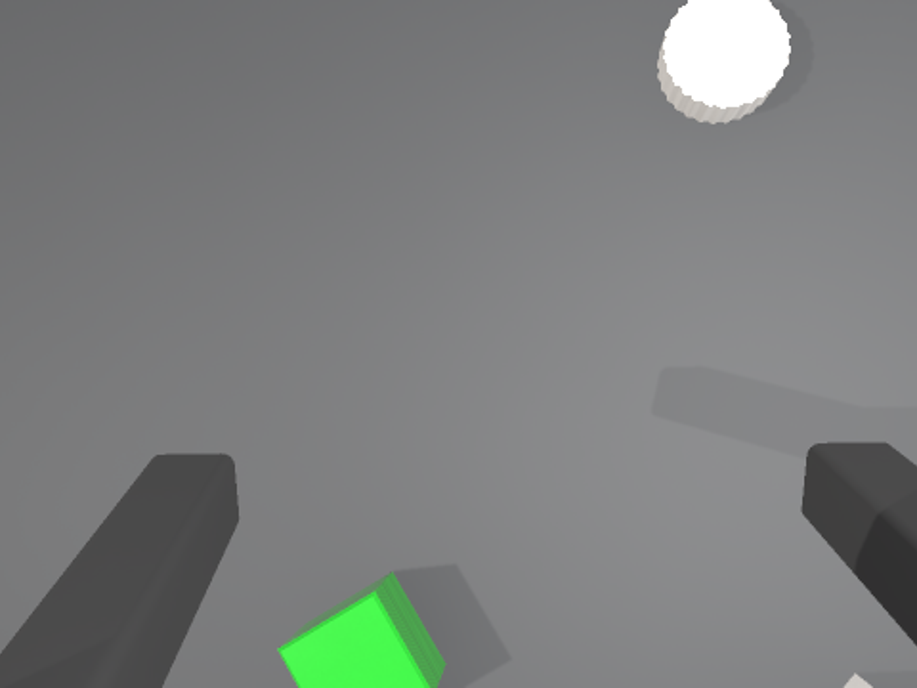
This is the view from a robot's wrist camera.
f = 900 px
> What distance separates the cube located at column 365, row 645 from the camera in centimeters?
20.7
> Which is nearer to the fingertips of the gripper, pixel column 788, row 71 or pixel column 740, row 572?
pixel column 740, row 572
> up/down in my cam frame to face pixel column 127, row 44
up
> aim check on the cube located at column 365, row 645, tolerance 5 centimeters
Nope
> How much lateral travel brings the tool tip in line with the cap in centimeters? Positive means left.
-5.9
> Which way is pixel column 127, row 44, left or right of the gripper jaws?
left
